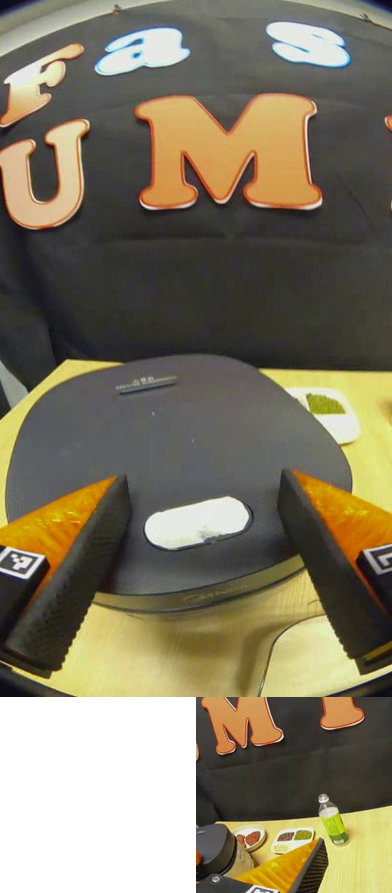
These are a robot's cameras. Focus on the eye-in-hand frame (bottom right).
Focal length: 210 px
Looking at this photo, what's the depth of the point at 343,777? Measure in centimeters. 80.4
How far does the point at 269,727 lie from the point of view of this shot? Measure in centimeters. 79.6
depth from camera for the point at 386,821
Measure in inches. 26.4
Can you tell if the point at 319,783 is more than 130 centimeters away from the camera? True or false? false
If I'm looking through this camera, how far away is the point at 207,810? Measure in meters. 1.343
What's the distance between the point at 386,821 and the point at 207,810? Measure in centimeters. 113.0
